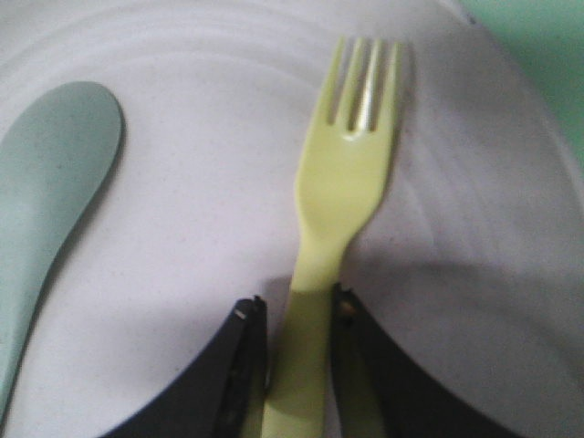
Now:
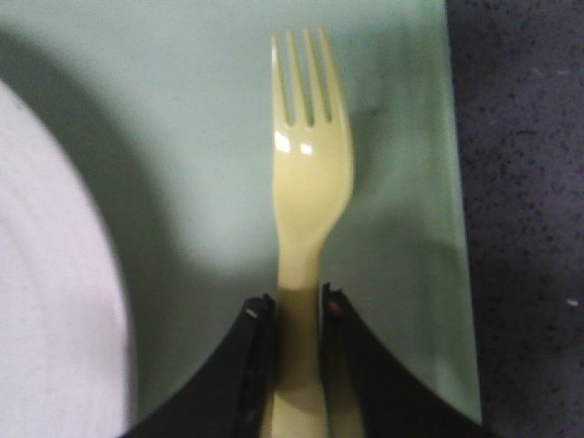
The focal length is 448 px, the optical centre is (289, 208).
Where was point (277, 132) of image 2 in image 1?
moved
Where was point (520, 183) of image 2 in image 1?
out of view
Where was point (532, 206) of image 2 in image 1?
out of view
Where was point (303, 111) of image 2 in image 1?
moved
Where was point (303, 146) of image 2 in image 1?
moved
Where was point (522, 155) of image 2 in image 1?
out of view
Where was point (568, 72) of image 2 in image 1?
out of view
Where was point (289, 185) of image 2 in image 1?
moved
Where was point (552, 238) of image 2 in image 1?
out of view
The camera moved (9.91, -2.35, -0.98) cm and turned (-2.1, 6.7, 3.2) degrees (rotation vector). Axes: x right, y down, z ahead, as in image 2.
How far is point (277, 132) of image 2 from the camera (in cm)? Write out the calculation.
Same point in image 1: it moved, so can't triangulate
Estimated depth ≈ 12.5 cm
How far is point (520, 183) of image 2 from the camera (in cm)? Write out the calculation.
Same point in image 1: out of view, so can't triangulate
Estimated depth ≈ 14.4 cm
